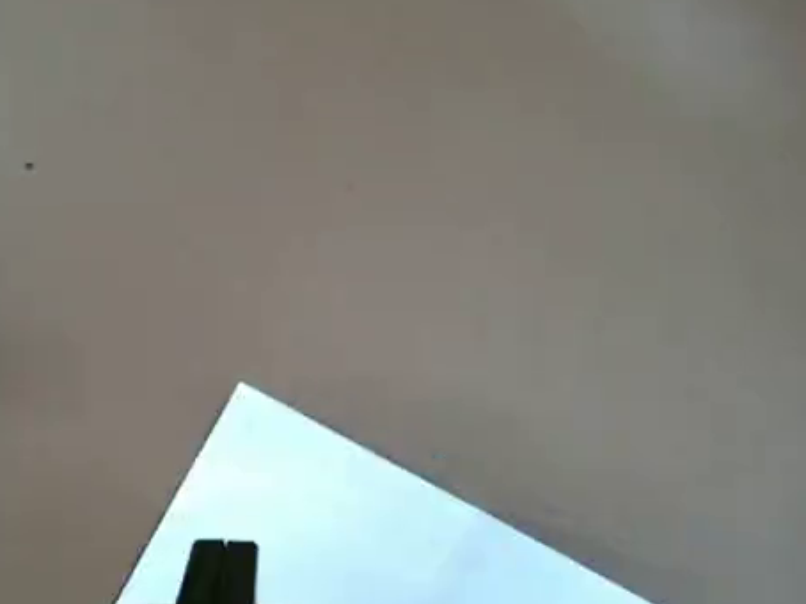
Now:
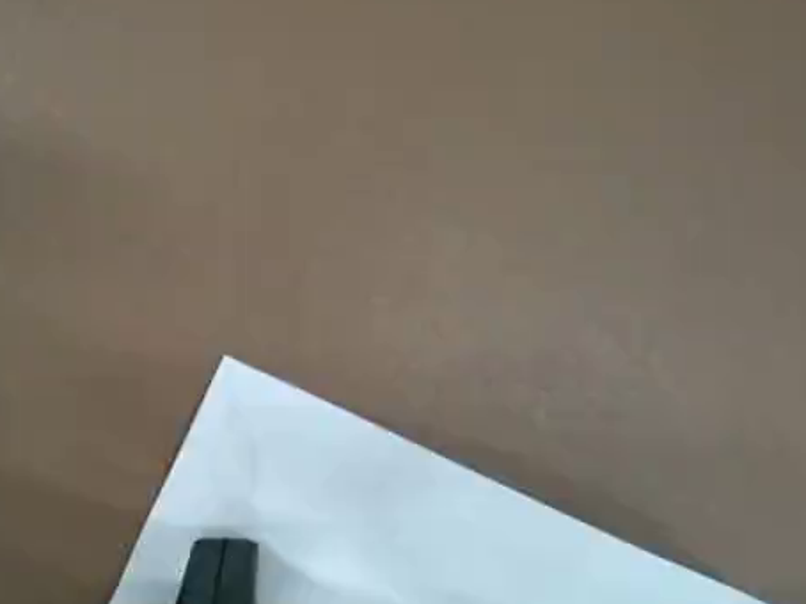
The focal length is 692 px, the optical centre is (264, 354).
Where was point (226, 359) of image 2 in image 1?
[240, 386]
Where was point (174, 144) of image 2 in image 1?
[222, 289]
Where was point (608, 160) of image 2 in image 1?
[418, 306]
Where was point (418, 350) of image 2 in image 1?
[325, 387]
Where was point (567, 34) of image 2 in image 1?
[402, 249]
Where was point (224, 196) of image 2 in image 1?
[242, 313]
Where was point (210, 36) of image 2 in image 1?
[241, 242]
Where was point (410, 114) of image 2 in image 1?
[329, 281]
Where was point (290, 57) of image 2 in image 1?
[276, 253]
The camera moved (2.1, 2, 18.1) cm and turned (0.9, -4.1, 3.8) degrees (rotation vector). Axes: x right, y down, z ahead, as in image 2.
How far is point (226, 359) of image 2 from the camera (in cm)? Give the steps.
Match in image 1: (240, 386)
Lens distortion: small
With the camera's turn undone = (240, 386) rotated by (-0.9, 4.1, -3.8) degrees = (292, 397)
Disparity in x = 292 - 226 = 66 px
Pixels from centre = 292 - 264 = 28 px
Depth = (focal length · move right - pixels from centre · move ahead) / disparity = (692 · 2.1 - 28 · 18.1) / 66 = (1453.2 - 506.8) / 66 = 946.4 / 66 = 14.3 cm
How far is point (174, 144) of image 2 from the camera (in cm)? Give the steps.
Match in image 1: (222, 289)
Lens distortion: small
With the camera's turn undone = (222, 289) rotated by (-0.9, 4.1, -3.8) degrees = (268, 301)
Disparity in y = 301 - 144 = 157 px
Pixels from centre = 301 - 354 = -53 px
Depth = (focal length · move down - pixels from centre · move ahead) / disparity = (692 · 2 - (-53) · 18.1) / 157 = (1384 - (-959.3)) / 157 = 2343.3 / 157 = 14.9 cm
